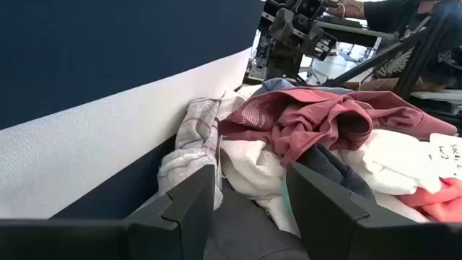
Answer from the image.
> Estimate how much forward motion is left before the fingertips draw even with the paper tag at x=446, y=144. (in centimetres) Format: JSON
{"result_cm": 13.3}
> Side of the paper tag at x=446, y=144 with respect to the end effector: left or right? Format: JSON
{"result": "right"}
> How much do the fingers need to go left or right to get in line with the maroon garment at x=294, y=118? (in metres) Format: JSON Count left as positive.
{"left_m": -0.050}
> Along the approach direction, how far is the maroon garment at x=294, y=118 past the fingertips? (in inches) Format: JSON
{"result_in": 4.9}
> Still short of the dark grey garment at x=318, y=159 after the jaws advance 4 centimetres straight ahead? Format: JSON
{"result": true}
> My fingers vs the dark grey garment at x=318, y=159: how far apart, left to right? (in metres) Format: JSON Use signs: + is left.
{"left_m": -0.057}
